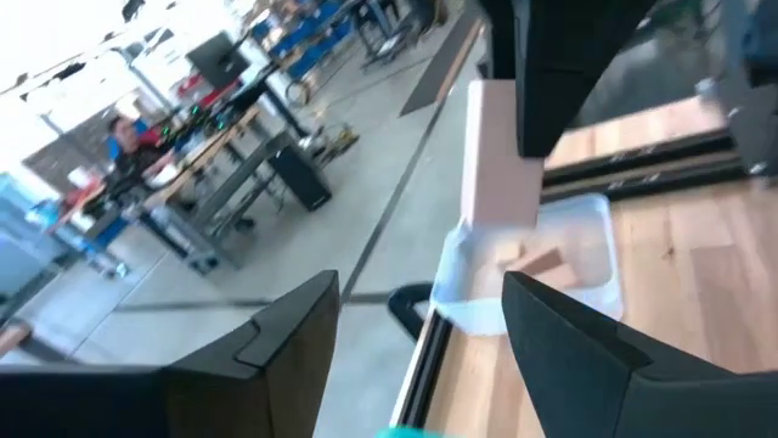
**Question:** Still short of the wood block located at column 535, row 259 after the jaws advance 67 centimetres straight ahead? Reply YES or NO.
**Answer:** NO

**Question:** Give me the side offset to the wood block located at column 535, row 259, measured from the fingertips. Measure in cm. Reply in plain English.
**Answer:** Close to 15 centimetres to the right.

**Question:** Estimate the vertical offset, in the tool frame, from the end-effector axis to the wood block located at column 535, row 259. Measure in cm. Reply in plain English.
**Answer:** It's 14 centimetres down in the gripper's frame.

